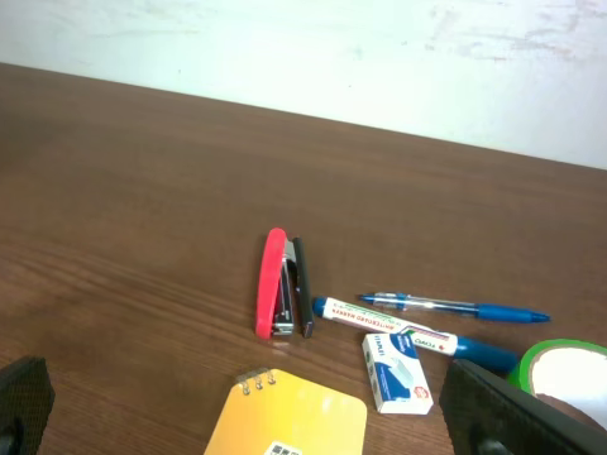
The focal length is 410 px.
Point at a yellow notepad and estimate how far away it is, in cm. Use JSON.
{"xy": [288, 418], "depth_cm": 23.4}
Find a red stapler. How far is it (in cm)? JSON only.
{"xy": [277, 285], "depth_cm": 31.0}
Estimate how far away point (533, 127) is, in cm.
52.6
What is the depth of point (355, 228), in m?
0.400
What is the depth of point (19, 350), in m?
0.276
